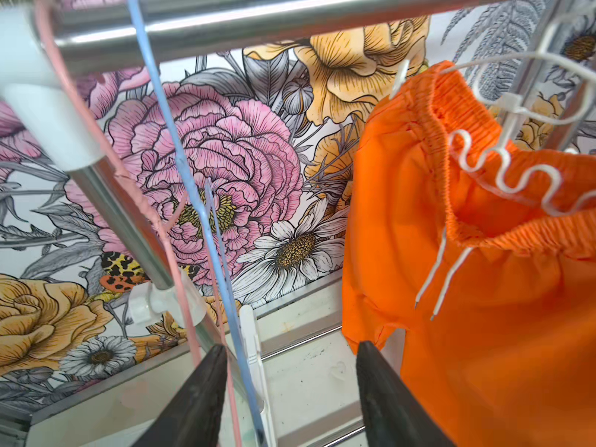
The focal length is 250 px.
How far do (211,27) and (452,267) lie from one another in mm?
308

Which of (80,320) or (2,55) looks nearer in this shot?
(2,55)

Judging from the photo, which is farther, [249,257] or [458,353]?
[249,257]

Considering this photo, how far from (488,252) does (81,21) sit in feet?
1.19

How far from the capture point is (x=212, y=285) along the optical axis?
52.5 cm

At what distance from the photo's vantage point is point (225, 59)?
1.026ft

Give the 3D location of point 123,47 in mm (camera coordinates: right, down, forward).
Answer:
(-72, -68, 101)

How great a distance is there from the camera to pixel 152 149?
13.15 inches

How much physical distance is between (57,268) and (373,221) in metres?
0.49

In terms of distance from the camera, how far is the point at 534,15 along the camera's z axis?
475 mm

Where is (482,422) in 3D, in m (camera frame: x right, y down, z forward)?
(0.223, 0.225, 0.312)

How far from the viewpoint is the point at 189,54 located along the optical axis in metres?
0.11

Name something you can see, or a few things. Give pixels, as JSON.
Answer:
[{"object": "pink hanger wire", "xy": [179, 286]}, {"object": "blue hanger wire", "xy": [161, 97]}]

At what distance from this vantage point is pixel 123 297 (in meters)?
0.45

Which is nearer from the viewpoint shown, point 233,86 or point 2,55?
point 2,55

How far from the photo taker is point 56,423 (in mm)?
492

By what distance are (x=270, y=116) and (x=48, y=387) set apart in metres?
0.65

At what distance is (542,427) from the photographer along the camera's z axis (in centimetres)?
24.3
